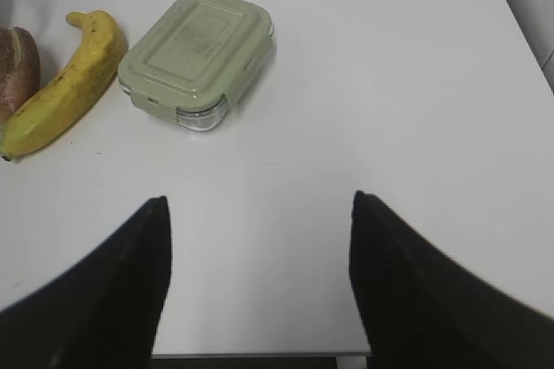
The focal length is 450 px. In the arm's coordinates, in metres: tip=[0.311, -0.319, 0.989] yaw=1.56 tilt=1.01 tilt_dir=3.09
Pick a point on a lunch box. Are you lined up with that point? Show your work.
Lunch box: at (197, 56)
Going straight down, the gripper lands at: (233, 353)
Offset right in the picture ≈ -0.039 m
Offset up in the picture ≈ 0.233 m
Picture right, in the arm's axes = (cos(yaw), sin(yaw)) = (cos(1.56), sin(1.56)) = (0.011, 1.000)
Picture up, in the arm's axes = (-sin(yaw), cos(yaw)) = (-1.000, 0.011)
Move = offset right × picture right + offset up × picture up = -0.039 × (0.011, 1.000) + 0.233 × (-1.000, 0.011) = (-0.233, -0.036) m
Goal = tip + move = (0.311, -0.319) + (-0.233, -0.036) = (0.078, -0.355) m
Length of the move = √((-0.233)² + (-0.036)²) = 0.236 m
Lined up (within 0.02 m)? 0.236 ≥ 0.02, so no
